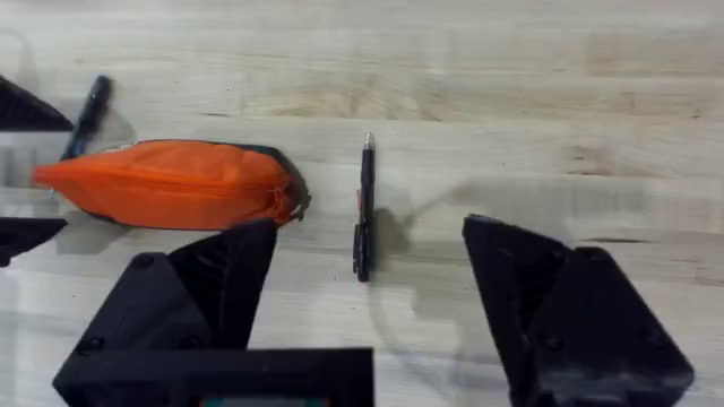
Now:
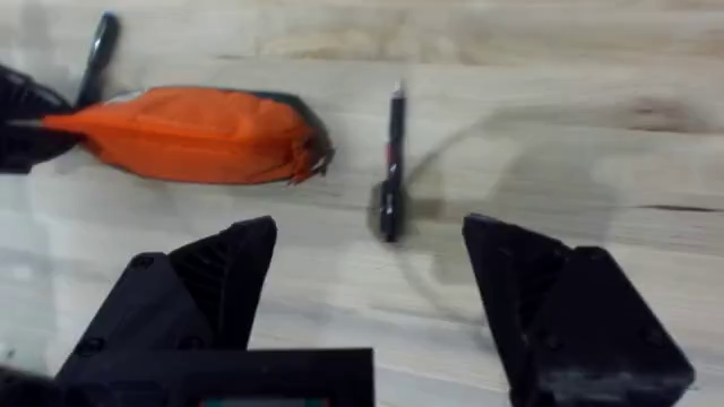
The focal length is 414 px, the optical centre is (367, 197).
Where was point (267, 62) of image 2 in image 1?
[249, 120]
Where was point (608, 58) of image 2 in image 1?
[544, 115]
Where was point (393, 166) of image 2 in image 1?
[364, 210]
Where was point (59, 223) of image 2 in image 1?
[31, 275]
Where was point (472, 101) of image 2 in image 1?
[433, 151]
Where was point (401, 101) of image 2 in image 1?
[371, 152]
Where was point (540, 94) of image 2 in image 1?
[490, 145]
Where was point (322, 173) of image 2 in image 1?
[299, 219]
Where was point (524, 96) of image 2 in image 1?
[477, 147]
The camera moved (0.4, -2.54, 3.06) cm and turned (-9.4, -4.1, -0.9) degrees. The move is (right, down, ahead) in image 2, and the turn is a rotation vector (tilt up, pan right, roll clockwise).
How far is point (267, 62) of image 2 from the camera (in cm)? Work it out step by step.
In image 1: (249, 120)
Lens distortion: small
Corrected for the turn = (249, 120) rotated by (9.4, 4.1, 0.9) degrees = (278, 47)
Parallax in y = 47 - 62 = -15 px
Pixels from centre = 47 - 197 = -150 px
Depth = (focal length * move down - pixels from centre * move ahead) / parallax = (414 * (-2.54) - (-150) * 3.06) / (-15) = (-1051.56 - (-459)) / (-15) = -592.56 / (-15) = 39.5 cm
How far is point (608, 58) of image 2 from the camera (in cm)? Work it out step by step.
In image 1: (544, 115)
Lens distortion: small
Corrected for the turn = (544, 115) rotated by (9.4, 4.1, 0.9) degrees = (592, 40)
Parallax in y = 40 - 58 = -18 px
Pixels from centre = 40 - 197 = -157 px
Depth = (focal length * move down - pixels from centre * move ahead) / parallax = (414 * (-2.54) - (-157) * 3.06) / (-18) = (-1051.56 - (-480.42)) / (-18) = -571.14 / (-18) = 31.7 cm
